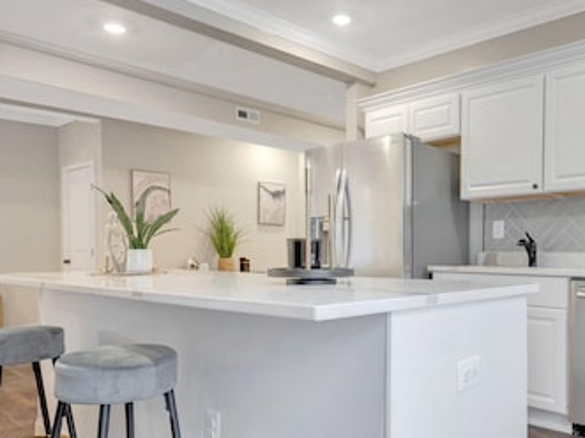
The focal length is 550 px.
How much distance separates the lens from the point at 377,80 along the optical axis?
181 inches

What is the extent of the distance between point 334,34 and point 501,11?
1214mm

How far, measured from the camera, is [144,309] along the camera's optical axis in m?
2.35

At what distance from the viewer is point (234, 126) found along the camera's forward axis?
607cm

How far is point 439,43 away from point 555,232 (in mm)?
1684

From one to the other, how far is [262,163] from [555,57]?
496 cm

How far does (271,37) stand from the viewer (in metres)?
3.97

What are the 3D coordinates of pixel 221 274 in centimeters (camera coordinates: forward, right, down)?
(260, -30, 26)

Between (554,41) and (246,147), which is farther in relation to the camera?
(246,147)

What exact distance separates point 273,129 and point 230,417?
4849 millimetres

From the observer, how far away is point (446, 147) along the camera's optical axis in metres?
4.07

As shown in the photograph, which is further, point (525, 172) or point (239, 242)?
point (239, 242)

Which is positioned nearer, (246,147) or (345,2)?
(345,2)

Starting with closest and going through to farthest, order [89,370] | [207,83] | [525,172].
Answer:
1. [89,370]
2. [525,172]
3. [207,83]

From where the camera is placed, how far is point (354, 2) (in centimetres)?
357

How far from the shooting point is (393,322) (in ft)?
4.26

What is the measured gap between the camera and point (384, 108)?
13.8 ft

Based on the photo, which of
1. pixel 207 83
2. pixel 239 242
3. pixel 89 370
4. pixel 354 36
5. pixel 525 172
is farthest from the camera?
pixel 239 242

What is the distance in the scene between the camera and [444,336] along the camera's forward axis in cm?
144

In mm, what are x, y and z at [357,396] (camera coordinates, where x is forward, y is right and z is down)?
(1375, 170, 456)

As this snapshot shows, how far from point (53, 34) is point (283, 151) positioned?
3.74 m

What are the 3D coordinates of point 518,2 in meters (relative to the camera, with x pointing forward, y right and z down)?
(3.35, 1.45, -1.39)

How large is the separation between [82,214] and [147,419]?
4.79 metres
